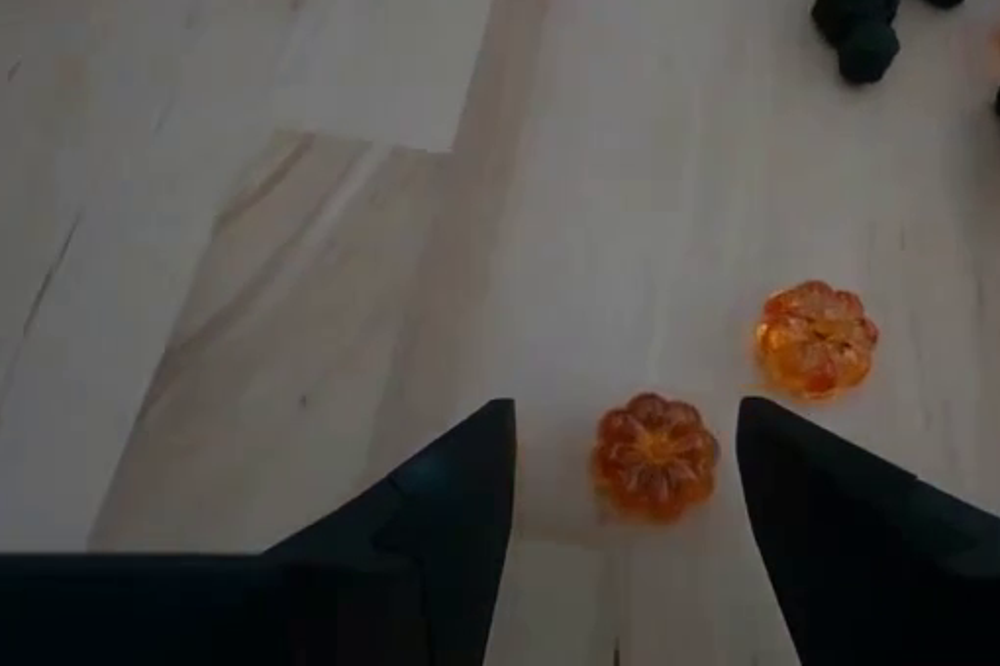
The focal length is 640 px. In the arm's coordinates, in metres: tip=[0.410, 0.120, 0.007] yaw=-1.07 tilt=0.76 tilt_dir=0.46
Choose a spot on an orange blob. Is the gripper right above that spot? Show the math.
Orange blob: at (655, 457)
Spot straight below the gripper: (614, 439)
Offset right in the picture ≈ 0.007 m
Offset up in the picture ≈ -0.003 m
Picture right, in the arm's axes = (cos(yaw), sin(yaw)) = (cos(-1.07), sin(-1.07)) = (0.480, -0.877)
Picture up, in the arm's axes = (-sin(yaw), cos(yaw)) = (0.877, 0.480)
Move = offset right * picture right + offset up * picture up = 0.007 * (0.480, -0.877) + (-0.003) * (0.877, 0.480) = (0.001, -0.008) m
New position = tip + move = (0.410, 0.120) + (0.001, -0.008) = (0.411, 0.112) m
Length of the move = sqrt(0.001^2 + (-0.008)^2) = 0.008 m
Lined up (within 0.02 m)? 0.008 < 0.02, so yes
